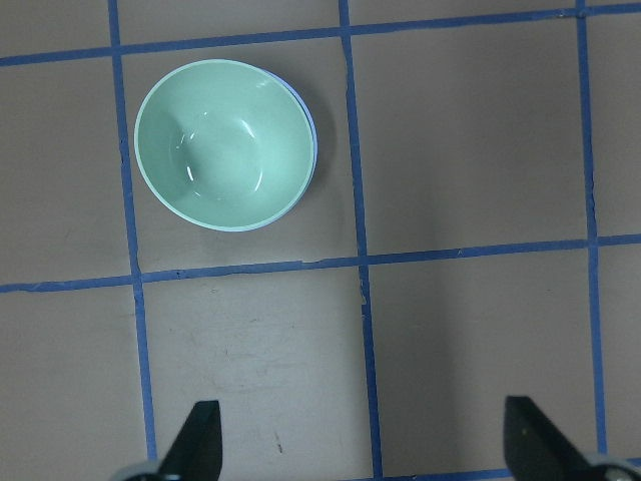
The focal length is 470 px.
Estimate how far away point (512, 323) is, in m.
0.50
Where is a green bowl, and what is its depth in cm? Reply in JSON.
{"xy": [225, 144], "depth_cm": 48.3}
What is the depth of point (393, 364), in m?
0.51
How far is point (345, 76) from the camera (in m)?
0.49
